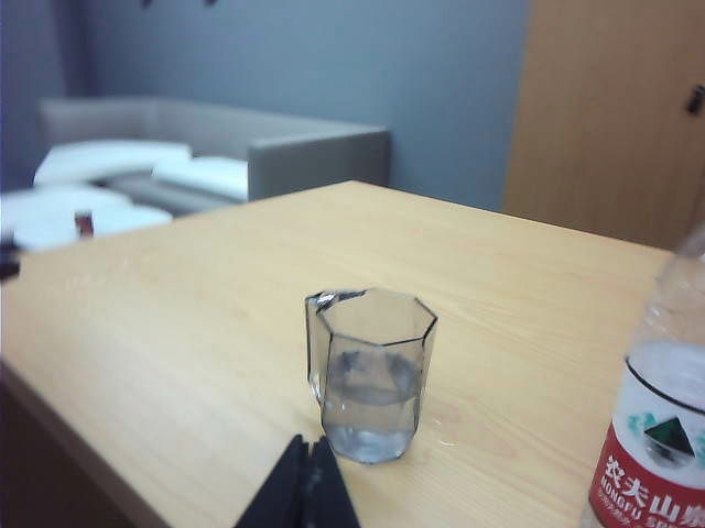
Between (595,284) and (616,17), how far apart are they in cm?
91.9

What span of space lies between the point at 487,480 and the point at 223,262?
1.530ft

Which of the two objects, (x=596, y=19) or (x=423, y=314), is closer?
(x=423, y=314)

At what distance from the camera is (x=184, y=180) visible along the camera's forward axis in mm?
2235

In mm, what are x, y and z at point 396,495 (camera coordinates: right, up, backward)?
(24, -151, -325)

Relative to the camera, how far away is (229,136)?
273.3 cm

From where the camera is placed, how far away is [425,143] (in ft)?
6.951

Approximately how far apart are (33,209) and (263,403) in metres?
1.988

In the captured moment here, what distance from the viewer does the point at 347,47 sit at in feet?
7.273

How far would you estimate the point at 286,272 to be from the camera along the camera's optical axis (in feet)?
2.186

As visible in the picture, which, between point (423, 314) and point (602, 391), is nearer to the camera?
point (423, 314)

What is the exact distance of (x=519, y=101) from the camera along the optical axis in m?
1.455

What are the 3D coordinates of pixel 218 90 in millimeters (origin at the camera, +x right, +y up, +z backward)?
(-783, 961, -2810)

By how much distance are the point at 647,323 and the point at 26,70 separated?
3.968 metres

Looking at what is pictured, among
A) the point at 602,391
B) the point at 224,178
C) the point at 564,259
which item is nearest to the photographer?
the point at 602,391

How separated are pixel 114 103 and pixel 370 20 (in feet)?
5.610

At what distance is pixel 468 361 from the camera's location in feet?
1.581

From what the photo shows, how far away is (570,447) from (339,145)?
179.0 cm

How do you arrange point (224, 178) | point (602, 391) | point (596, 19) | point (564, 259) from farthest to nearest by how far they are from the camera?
point (224, 178) > point (596, 19) > point (564, 259) > point (602, 391)

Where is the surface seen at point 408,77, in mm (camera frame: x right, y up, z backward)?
(204, 767, -2079)

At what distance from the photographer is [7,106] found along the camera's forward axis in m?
3.203

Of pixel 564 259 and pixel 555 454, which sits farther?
pixel 564 259

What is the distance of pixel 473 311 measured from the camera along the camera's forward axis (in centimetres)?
58.4
